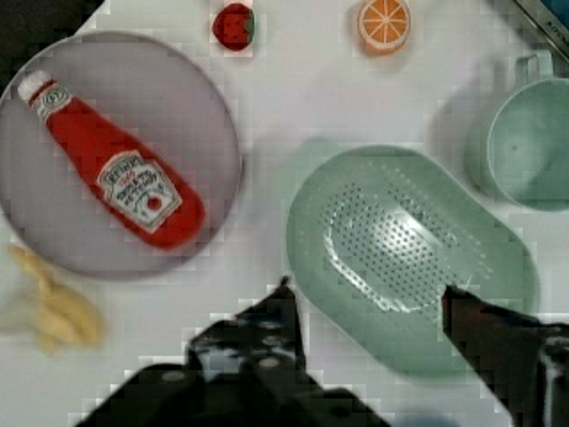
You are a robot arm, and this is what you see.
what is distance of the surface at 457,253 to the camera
approximately 55.0 cm
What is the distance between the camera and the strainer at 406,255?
approximately 55.4 cm
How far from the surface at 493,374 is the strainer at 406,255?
approximately 40.5 cm
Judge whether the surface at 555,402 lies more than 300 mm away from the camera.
nope
